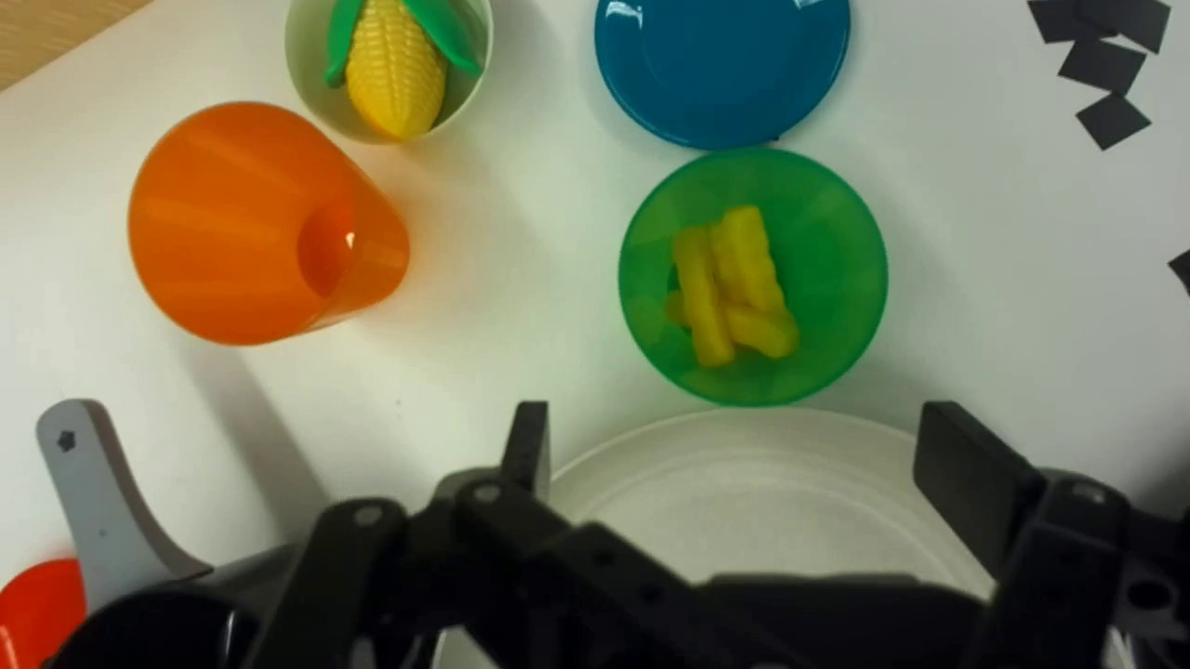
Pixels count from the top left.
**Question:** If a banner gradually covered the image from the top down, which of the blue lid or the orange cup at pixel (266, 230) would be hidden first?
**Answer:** the blue lid

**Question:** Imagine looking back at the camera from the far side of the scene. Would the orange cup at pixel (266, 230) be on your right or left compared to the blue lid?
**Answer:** right

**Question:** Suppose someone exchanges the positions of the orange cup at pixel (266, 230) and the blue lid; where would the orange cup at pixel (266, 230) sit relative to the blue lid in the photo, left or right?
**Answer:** right

